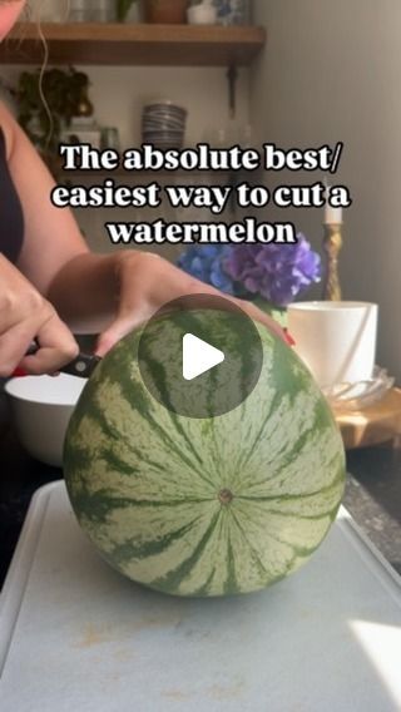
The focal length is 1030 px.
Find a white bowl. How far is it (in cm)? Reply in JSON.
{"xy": [44, 413], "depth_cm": 110.2}
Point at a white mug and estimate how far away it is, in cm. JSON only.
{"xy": [335, 340], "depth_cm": 128.8}
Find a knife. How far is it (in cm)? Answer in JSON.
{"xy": [70, 367], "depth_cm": 100.4}
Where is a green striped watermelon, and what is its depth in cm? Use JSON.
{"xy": [204, 478], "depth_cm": 80.9}
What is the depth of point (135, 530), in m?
0.814
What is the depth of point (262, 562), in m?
0.821
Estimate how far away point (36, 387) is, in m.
1.274
